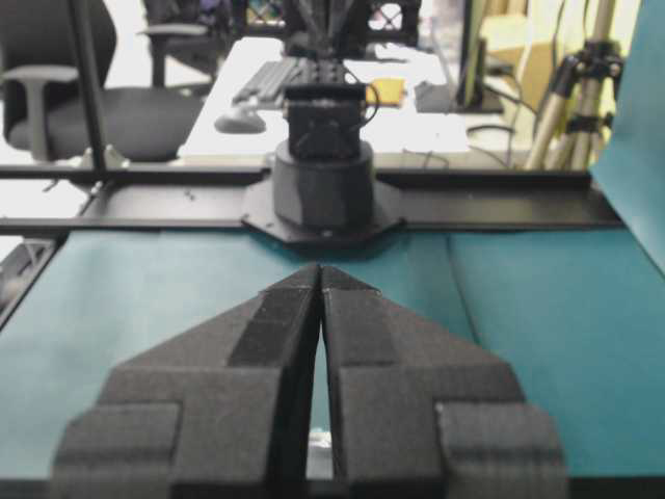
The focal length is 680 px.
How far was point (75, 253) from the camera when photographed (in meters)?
0.756

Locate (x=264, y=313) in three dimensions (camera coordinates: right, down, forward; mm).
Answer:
(-11, 9, 116)

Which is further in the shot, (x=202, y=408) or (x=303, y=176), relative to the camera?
(x=303, y=176)

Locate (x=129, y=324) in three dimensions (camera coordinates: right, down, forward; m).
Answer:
(-0.190, 0.063, 0.646)

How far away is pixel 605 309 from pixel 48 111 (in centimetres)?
151.7

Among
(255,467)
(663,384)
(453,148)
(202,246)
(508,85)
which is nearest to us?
(255,467)

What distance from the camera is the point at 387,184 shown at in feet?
2.937

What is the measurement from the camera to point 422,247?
76.6cm

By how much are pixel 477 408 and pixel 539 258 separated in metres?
0.707

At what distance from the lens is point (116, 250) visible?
76.3 centimetres

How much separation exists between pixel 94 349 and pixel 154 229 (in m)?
0.224

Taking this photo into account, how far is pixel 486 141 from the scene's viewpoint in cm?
124.1

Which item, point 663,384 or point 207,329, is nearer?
point 207,329

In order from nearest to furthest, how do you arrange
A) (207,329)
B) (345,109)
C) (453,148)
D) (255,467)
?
(255,467) → (207,329) → (345,109) → (453,148)

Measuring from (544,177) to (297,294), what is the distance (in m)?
0.838

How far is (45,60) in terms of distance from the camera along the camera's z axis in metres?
1.743

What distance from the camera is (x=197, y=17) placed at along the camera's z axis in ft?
7.256

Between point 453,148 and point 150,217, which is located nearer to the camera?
point 150,217

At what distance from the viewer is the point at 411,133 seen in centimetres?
116.4

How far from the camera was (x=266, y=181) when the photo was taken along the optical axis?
2.819ft

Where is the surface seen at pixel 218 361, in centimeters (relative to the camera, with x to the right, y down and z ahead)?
(-1.5, 1.4, 9.4)

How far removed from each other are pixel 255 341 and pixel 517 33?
79.14 inches

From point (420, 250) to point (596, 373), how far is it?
0.801ft
